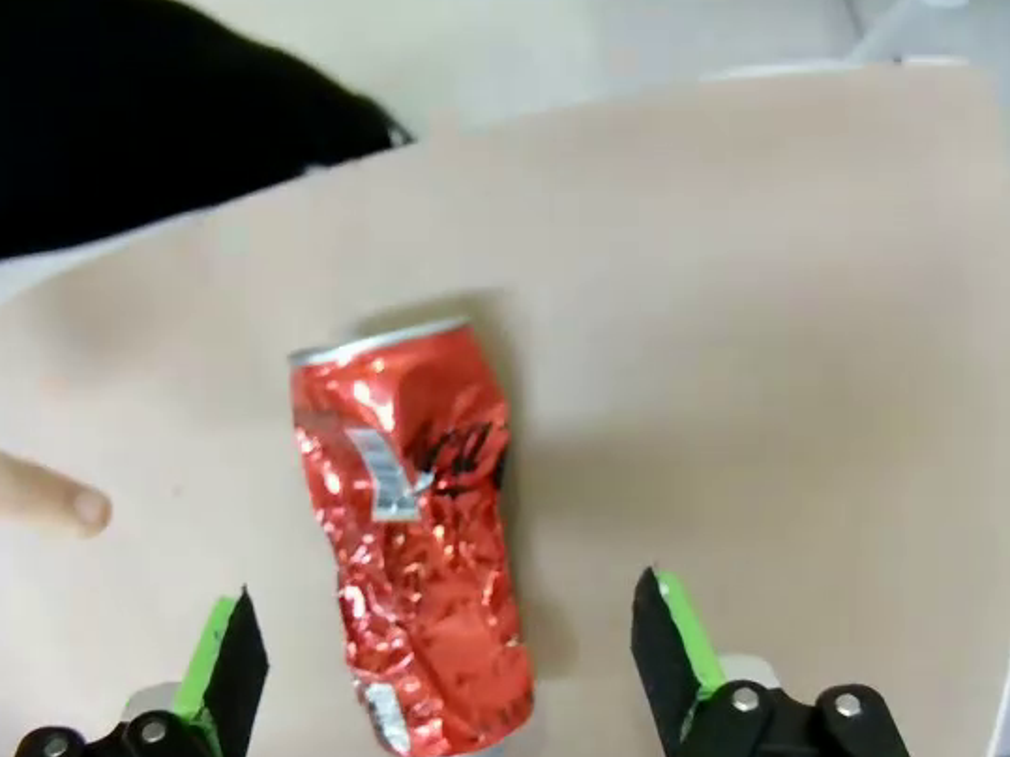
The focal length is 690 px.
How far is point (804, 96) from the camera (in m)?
0.15
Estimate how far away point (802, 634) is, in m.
0.19
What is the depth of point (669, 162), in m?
0.17
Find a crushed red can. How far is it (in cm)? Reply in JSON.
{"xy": [401, 411], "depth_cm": 16.5}
